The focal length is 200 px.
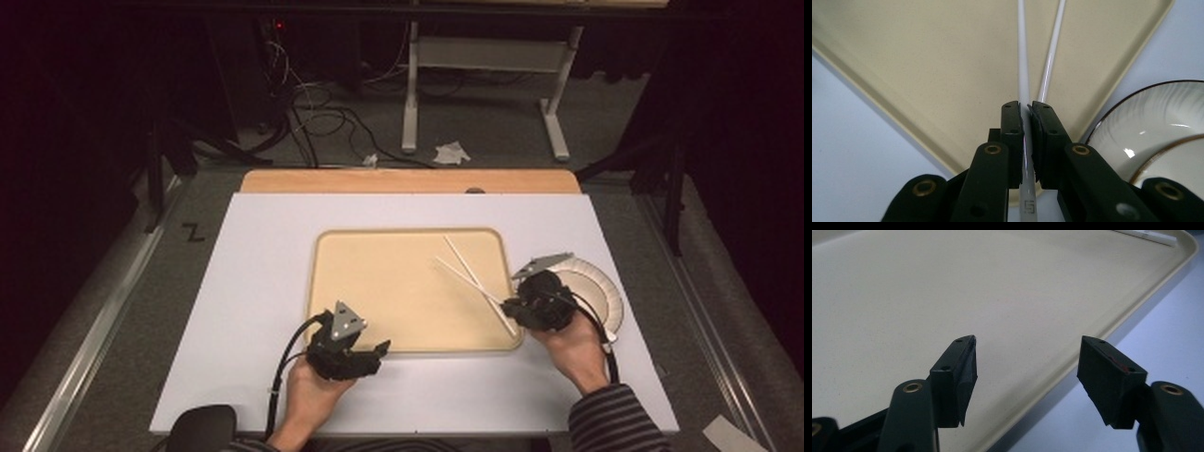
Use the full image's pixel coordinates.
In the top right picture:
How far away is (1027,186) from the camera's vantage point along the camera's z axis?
0.298 ft

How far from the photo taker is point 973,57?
0.229 m

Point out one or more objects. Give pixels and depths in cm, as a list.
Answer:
- white chopstick [1028,205]: 9.1 cm

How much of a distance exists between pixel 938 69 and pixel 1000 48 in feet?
0.243

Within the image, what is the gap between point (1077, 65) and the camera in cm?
22.6

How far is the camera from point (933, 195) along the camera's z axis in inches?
2.20

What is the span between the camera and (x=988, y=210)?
0.159ft

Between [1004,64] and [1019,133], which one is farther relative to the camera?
[1004,64]

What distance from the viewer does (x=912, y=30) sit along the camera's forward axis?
0.768ft

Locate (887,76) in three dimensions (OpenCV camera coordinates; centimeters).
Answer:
(-13.6, -3.9, 22.6)

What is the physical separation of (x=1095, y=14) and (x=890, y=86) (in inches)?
9.77

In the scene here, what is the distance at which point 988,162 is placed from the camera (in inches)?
2.58

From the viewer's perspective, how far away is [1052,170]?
0.080 m

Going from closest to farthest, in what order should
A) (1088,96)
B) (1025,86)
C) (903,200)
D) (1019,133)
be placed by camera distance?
(903,200) → (1019,133) → (1025,86) → (1088,96)

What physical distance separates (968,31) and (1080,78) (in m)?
0.139

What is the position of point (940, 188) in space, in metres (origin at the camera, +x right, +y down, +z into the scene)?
(-0.020, 0.023, 0.059)

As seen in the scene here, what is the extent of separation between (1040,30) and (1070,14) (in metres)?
0.040

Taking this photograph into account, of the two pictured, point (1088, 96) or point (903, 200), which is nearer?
point (903, 200)
